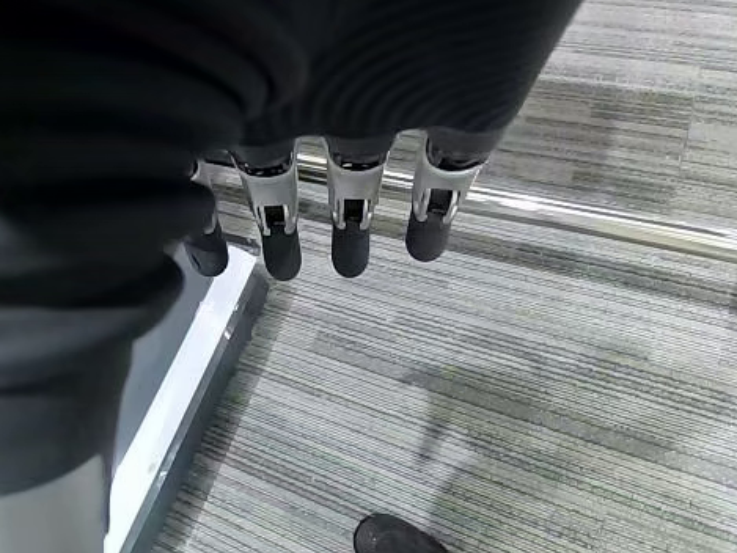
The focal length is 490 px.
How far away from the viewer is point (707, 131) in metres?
0.68

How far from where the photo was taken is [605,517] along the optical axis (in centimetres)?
53.4

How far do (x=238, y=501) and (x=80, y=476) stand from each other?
584mm

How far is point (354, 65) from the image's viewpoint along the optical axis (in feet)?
0.23

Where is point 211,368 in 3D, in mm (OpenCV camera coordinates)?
(-167, 97, 500)

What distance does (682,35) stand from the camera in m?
0.73

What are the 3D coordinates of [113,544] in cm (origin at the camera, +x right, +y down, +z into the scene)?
(-25.1, 26.5, 44.1)

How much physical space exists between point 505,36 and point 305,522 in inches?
23.48

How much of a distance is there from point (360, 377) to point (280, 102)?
56.2 cm

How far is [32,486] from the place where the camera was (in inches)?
2.28

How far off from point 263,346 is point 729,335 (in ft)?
1.78

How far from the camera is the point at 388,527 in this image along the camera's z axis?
1.776 feet

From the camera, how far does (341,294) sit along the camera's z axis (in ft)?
2.15

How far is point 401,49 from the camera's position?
0.227 feet

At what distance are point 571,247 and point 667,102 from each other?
0.757ft

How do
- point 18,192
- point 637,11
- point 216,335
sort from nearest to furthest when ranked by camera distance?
1. point 18,192
2. point 216,335
3. point 637,11

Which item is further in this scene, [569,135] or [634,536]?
[569,135]

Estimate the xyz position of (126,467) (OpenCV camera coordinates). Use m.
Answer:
(-0.246, 0.194, 0.462)

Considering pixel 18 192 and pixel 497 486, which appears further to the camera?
pixel 497 486

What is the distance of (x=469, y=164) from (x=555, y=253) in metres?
0.55

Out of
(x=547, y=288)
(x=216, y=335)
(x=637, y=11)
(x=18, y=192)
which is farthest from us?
(x=637, y=11)

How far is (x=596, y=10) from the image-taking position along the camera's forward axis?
755mm

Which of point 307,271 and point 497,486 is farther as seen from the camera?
point 307,271
